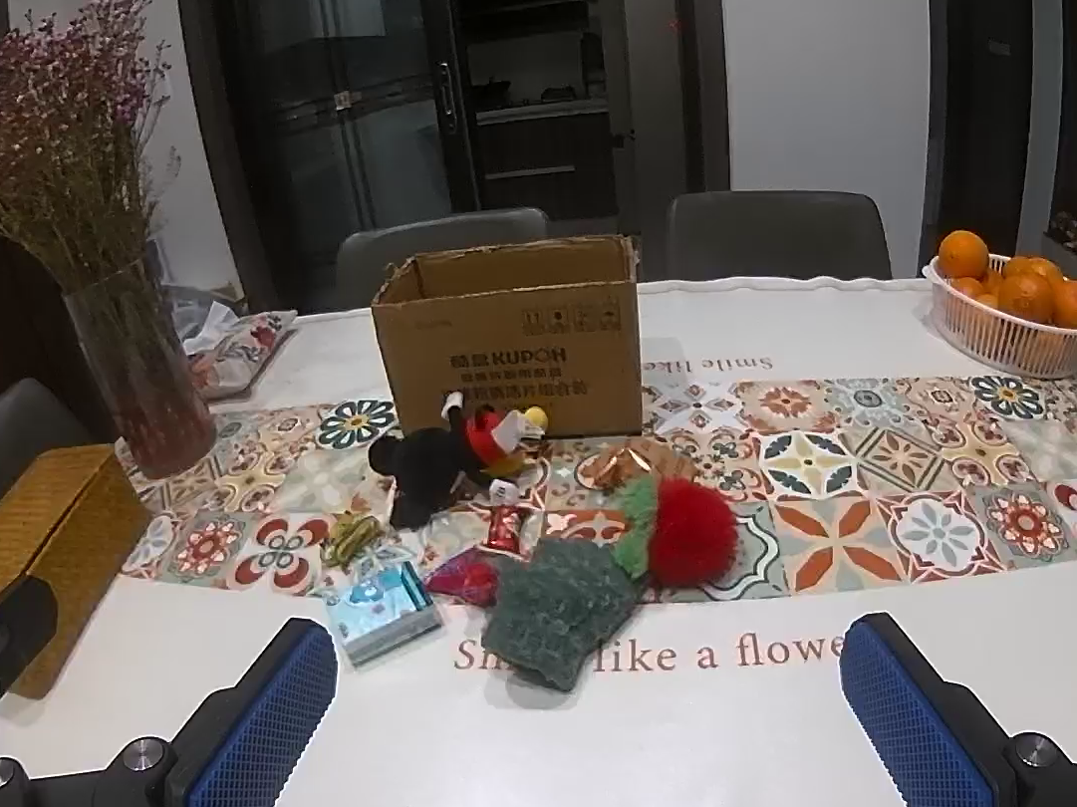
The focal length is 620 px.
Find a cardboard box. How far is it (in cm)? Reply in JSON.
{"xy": [513, 326], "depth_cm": 51.1}
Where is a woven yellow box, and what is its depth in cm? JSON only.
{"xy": [70, 519], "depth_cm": 41.4}
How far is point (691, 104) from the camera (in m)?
1.560
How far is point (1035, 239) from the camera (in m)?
2.278
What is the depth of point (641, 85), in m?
1.608
